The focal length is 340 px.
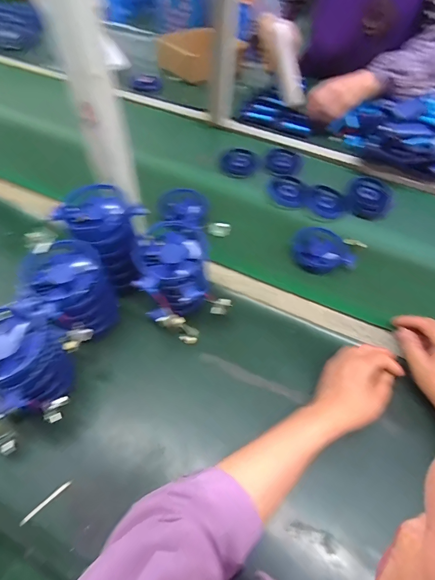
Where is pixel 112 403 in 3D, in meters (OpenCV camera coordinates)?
(-0.140, 0.150, 0.448)

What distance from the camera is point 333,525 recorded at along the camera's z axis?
1.315ft

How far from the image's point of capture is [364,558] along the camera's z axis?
381 millimetres

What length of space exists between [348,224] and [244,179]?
232 millimetres

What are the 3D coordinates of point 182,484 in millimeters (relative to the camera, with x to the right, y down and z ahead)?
(-35, 194, 338)

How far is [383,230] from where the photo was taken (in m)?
0.639

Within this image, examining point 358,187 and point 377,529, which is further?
point 358,187

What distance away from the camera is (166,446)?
0.429 metres

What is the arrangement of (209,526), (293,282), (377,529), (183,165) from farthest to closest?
(183,165) > (293,282) > (377,529) > (209,526)

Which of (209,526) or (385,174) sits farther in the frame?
(385,174)

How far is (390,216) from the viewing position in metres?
0.650

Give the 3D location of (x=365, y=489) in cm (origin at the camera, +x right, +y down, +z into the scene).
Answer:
(18.5, 24.8, 42.1)

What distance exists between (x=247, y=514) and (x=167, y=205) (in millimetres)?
495

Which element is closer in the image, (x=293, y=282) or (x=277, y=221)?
(x=293, y=282)

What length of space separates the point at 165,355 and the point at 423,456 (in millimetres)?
359

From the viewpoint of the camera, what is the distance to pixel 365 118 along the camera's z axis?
765 mm

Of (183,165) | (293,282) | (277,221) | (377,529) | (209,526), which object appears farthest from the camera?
(183,165)

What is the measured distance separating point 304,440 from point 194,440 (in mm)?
141

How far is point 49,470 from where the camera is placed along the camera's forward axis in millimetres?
393

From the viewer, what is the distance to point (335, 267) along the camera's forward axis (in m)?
0.568

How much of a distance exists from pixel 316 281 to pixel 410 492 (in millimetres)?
309

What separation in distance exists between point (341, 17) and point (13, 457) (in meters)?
1.139

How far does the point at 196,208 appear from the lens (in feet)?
2.110
